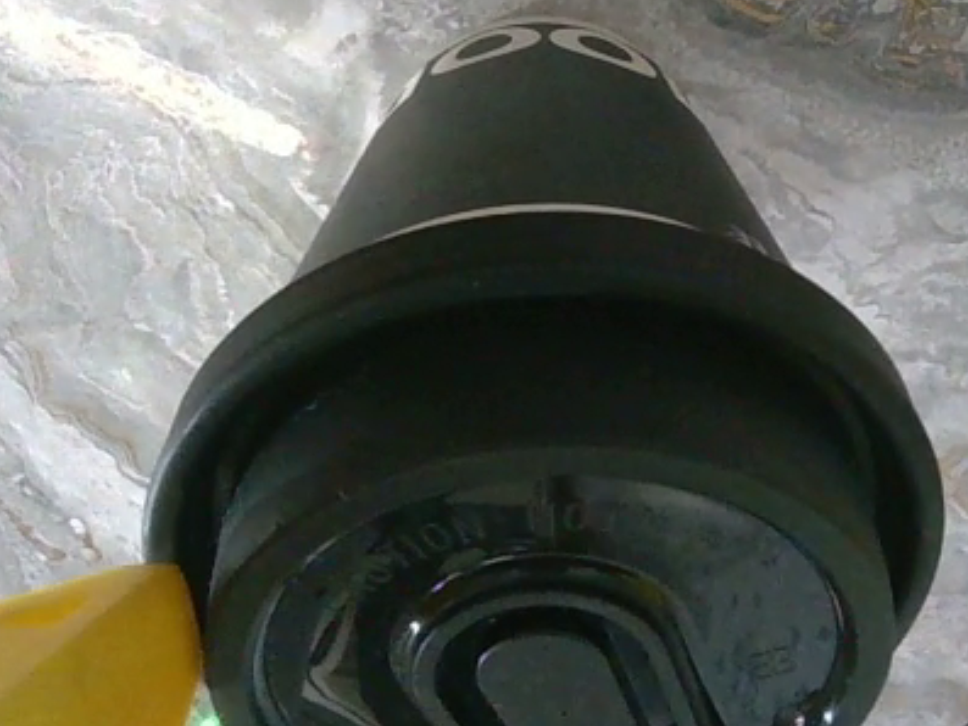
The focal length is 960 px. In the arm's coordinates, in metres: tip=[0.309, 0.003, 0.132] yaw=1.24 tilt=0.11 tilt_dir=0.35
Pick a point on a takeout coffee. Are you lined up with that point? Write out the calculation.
Takeout coffee: at (542, 464)
Going straight down, the gripper lands at: (604, 605)
Offset right in the picture ≈ -0.005 m
Offset up in the picture ≈ 0.021 m
Picture right, in the arm's axes = (cos(yaw), sin(yaw)) = (cos(1.24), sin(1.24)) = (0.325, 0.946)
Picture up, in the arm's axes = (-sin(yaw), cos(yaw)) = (-0.946, 0.325)
Move = offset right × picture right + offset up × picture up = -0.005 × (0.325, 0.946) + 0.021 × (-0.946, 0.325) = (-0.021, 0.002) m
New position = tip + move = (0.309, 0.003) + (-0.021, 0.002) = (0.288, 0.005) m
Distance to move = √((-0.021)² + 0.002²) = 0.021 m
Lined up (within 0.02 m)? 0.021 ≥ 0.02, so no
